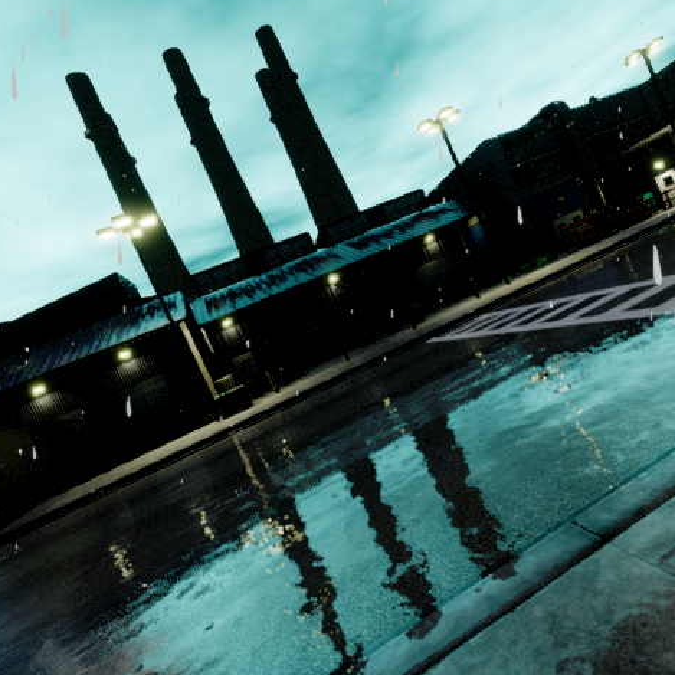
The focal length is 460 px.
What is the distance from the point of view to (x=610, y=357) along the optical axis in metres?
6.50

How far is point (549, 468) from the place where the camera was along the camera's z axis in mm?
4275

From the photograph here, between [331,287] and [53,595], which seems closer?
[53,595]

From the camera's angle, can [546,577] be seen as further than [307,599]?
No

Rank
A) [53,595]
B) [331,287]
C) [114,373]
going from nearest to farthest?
[53,595] → [114,373] → [331,287]

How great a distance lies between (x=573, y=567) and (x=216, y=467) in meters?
10.9

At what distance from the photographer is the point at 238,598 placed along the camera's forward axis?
15.5 ft

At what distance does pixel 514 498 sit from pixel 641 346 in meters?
3.91

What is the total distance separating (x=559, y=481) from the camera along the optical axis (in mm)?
3974

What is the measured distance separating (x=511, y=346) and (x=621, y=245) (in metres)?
15.0

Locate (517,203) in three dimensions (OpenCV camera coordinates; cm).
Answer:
(1375, -1016, 3383)

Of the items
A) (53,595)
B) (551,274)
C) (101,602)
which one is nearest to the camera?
(101,602)

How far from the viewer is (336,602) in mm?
3833

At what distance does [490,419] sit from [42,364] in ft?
83.4

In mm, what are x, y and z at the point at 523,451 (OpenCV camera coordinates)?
(2042, 1245, 4891)

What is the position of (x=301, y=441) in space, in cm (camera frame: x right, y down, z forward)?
(-78, 237, 1065)

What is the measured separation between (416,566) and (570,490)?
4.75 feet

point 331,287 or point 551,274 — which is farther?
point 331,287

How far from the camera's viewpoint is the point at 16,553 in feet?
43.1

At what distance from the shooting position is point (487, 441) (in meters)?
5.63

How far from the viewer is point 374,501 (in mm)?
5439

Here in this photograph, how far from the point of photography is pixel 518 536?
3507 mm

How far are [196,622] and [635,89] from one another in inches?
1885
